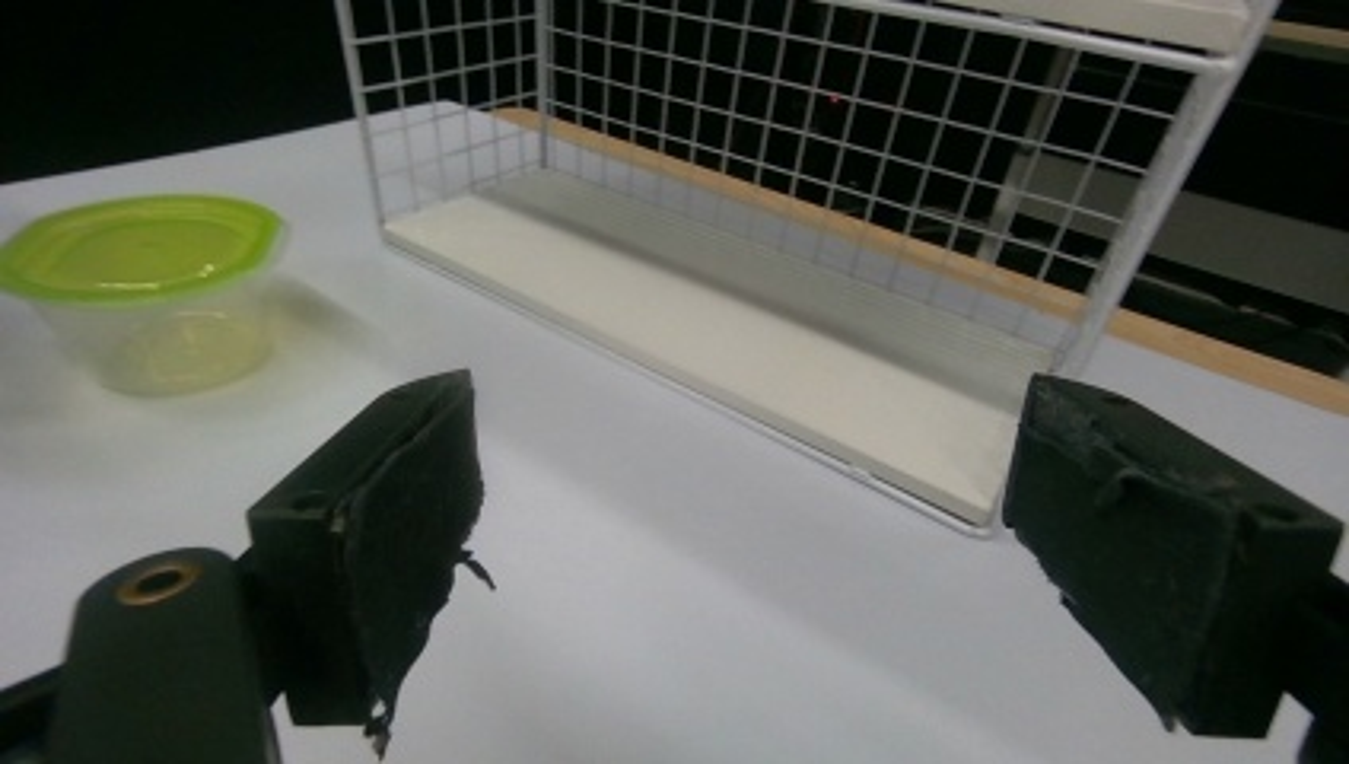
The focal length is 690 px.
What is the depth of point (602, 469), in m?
0.306
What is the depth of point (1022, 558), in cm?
28.6
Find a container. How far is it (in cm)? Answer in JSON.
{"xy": [138, 272], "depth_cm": 28.6}
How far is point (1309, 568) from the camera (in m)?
0.061
